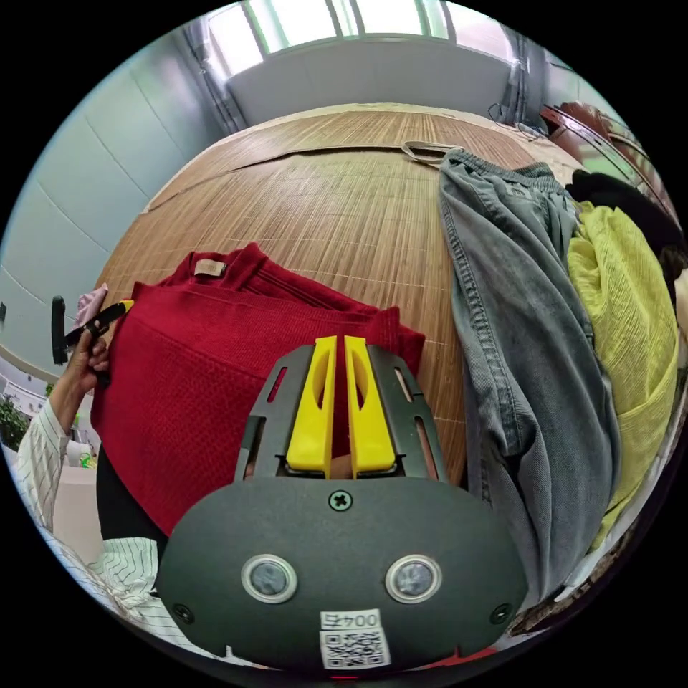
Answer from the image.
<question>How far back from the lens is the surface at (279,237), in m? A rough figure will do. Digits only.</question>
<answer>0.28</answer>
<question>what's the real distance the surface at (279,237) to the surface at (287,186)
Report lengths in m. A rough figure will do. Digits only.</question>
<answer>0.17</answer>
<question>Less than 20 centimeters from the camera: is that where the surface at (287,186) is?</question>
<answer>no</answer>
